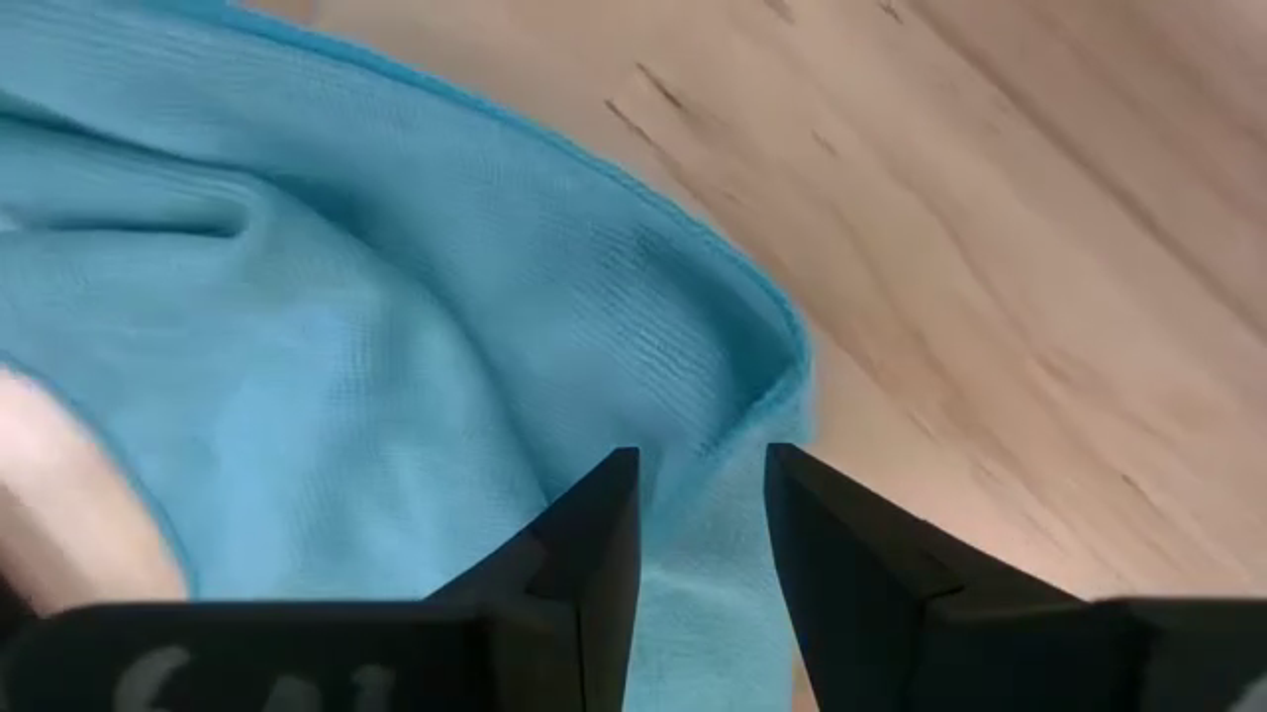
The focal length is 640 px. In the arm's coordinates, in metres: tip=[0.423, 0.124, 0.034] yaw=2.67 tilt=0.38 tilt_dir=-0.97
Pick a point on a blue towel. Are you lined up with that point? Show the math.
Blue towel: pixel (363, 307)
Going straight down, the gripper lands at: (731, 431)
Error right in the image: about -0.080 m
Error up in the image: about 0.025 m
Image right, in the arm's axes = (cos(yaw), sin(yaw)) = (cos(2.67), sin(2.67)) = (-0.891, 0.454)
Image up, in the arm's axes = (-sin(yaw), cos(yaw)) = (-0.454, -0.891)
Move = error right * image right + error up * image up = -0.080 * (-0.891, 0.454) + 0.025 * (-0.454, -0.891) = (0.060, -0.059) m
Goal = tip + move = (0.423, 0.124) + (0.060, -0.059) = (0.483, 0.065) m
Distance to move = sqrt(0.060^2 + (-0.059)^2) = 0.084 m
Lined up (within 0.02 m)? 0.084 >= 0.02, so no
